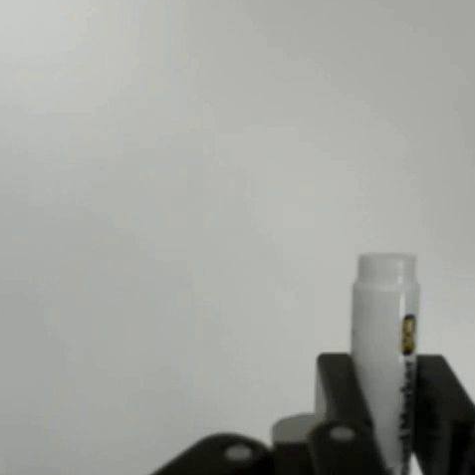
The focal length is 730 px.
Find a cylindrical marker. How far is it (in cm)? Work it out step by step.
Pixel: (385, 289)
Opposite edges: (355, 367), (415, 369)
Size in pixels = √((415 − 355)² + (369 − 367)²) = 60 px
Actual size ≈ 1.3 cm
Depth = focal length × actual size / size in pixels = 730 × 1.3 / 60 = 15.8 cm
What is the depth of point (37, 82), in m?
0.385
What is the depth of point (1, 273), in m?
0.380
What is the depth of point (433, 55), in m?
0.399
